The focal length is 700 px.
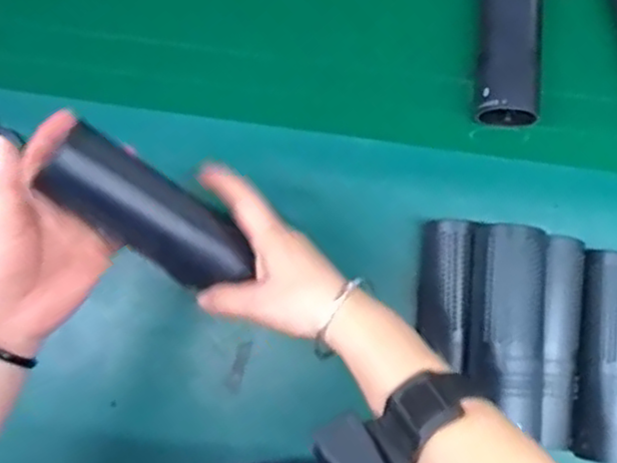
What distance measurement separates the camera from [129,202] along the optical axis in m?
0.49

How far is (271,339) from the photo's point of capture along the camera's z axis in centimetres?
60.5

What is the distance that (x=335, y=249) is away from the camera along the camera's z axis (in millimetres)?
603

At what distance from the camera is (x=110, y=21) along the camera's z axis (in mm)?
732

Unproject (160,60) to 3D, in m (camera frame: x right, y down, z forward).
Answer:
(-0.143, -0.168, 0.706)

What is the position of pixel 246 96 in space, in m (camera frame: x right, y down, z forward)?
(-0.061, -0.137, 0.720)

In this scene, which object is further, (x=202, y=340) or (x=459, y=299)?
(x=202, y=340)

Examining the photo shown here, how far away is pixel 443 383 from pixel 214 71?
430mm

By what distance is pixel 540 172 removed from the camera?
24.07 inches

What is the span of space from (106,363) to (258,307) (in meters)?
0.25

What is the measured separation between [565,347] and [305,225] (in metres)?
0.23

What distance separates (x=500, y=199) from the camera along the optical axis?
1.993 ft

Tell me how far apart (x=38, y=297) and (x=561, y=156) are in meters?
0.44

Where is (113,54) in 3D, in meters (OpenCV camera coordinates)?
(-0.186, -0.170, 0.697)

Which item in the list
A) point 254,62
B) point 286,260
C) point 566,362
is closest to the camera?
point 286,260

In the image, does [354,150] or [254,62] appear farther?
[254,62]

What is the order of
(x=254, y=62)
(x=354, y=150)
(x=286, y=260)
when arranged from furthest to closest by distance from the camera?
(x=254, y=62) → (x=354, y=150) → (x=286, y=260)

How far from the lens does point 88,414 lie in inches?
26.05

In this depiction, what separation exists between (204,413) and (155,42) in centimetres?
35.2

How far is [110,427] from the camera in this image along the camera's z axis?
0.66 metres

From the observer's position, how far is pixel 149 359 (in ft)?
2.13

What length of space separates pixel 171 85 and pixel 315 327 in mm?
361

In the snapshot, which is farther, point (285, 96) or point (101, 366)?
point (285, 96)
